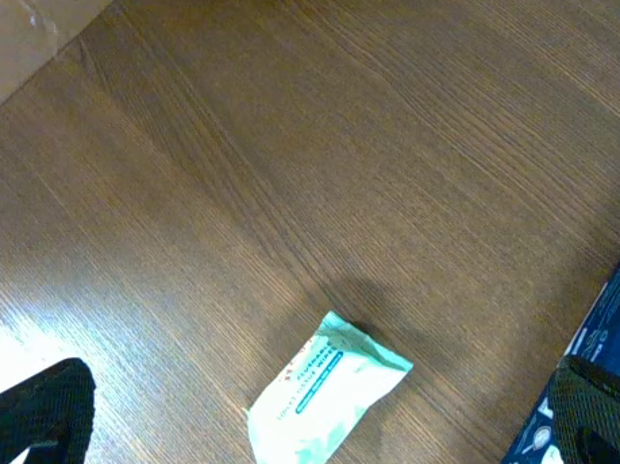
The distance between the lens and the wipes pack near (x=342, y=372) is 28.7 centimetres.
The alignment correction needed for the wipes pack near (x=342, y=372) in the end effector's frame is 0.3 centimetres to the right and 14.0 centimetres down.
